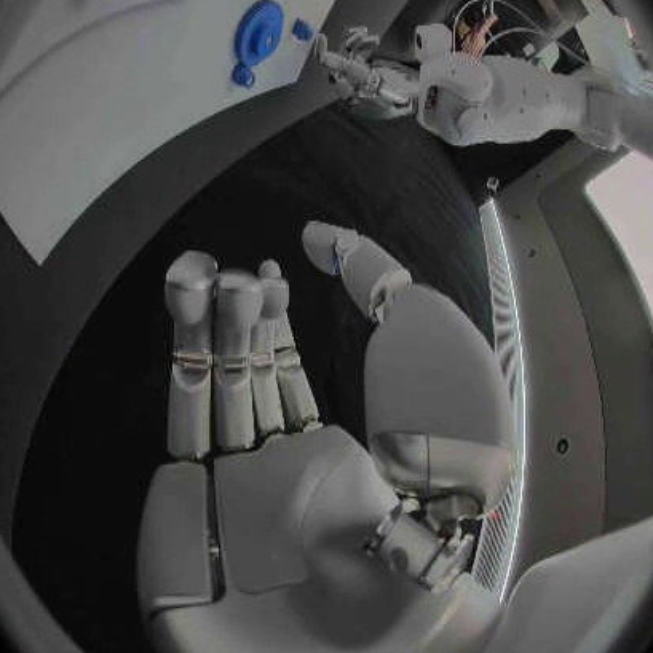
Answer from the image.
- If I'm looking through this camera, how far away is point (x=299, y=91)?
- Roughly 12 in.
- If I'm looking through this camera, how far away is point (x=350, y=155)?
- Roughly 42 in.
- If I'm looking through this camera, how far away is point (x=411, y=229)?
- Roughly 49 in.
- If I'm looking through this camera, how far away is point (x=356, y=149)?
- Roughly 44 in.
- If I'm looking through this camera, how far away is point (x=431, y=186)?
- Roughly 62 in.
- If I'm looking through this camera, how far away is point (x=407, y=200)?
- Roughly 51 in.
